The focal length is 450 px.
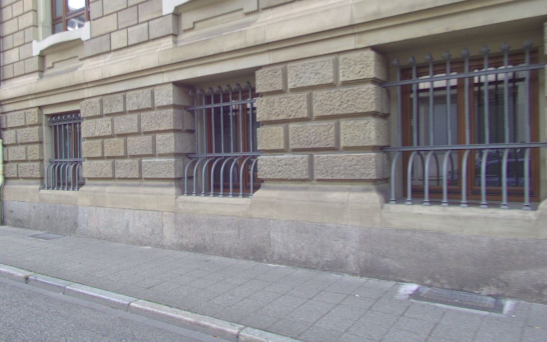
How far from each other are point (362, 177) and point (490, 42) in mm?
1894

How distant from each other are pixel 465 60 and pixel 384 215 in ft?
6.75

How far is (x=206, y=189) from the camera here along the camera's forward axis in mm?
6847

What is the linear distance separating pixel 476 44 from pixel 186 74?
3.93 m

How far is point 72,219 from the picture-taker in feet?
27.6

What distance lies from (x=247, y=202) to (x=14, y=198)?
21.3ft

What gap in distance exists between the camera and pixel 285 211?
19.7 ft

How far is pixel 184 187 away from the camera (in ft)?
23.8

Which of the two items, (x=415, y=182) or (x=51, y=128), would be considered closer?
(x=415, y=182)

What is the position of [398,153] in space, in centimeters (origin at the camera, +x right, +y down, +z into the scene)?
(154, -22, 591)

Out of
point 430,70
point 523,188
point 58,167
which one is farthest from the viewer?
point 58,167

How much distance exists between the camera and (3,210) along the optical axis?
9851 millimetres

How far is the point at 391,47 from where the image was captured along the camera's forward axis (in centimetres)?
577

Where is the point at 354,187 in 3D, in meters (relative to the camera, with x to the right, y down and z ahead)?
(0.97, 0.20, 5.66)

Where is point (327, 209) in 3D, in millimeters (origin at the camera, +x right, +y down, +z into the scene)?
(648, 457, 5685)

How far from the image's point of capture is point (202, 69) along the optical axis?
6730 mm

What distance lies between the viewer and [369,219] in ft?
17.8

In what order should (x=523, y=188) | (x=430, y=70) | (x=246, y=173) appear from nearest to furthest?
1. (x=523, y=188)
2. (x=430, y=70)
3. (x=246, y=173)

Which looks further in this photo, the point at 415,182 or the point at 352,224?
the point at 415,182

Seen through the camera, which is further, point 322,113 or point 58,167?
point 58,167

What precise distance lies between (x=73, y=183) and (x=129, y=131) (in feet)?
6.71

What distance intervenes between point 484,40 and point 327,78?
1731mm

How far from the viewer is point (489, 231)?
4833mm
